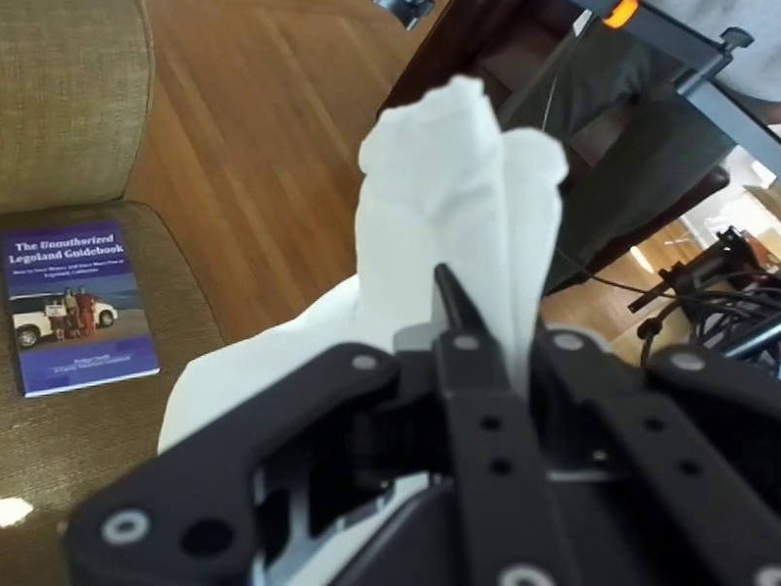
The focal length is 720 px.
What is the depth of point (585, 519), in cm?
8.8
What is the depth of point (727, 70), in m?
1.02
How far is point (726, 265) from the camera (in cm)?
119.3
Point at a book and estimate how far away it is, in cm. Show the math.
Pixel: (74, 303)
Edge pixels: (11, 316), (138, 293)
Apparent size = sqrt((138 - 11)^2 + (316 - 293)^2) = 129 px
Physical size: about 15.2 cm
Depth = focal length * physical size / apparent size = 720 * 15.2 / 129 = 84.8 cm
